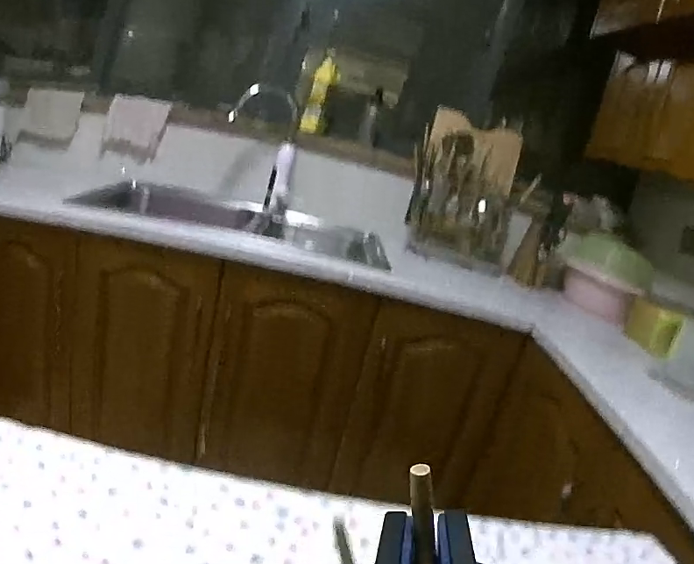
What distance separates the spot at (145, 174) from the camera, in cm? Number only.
160.5
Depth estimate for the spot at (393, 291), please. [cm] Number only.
116.9
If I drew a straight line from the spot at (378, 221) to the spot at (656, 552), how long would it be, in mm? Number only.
1285
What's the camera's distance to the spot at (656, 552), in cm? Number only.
49.7
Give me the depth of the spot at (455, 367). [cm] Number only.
122.5
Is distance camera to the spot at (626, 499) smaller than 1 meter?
yes
